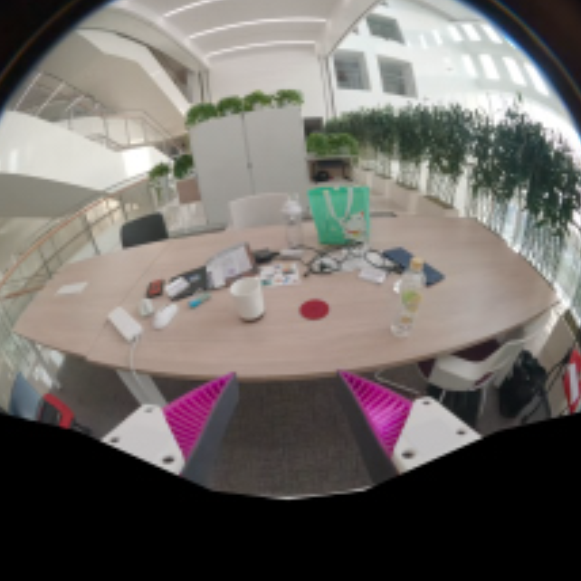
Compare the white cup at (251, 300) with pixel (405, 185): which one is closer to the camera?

the white cup at (251, 300)

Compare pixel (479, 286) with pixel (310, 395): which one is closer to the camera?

pixel (479, 286)

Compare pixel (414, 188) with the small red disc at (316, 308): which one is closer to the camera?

the small red disc at (316, 308)

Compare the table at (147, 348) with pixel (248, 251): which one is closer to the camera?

the table at (147, 348)

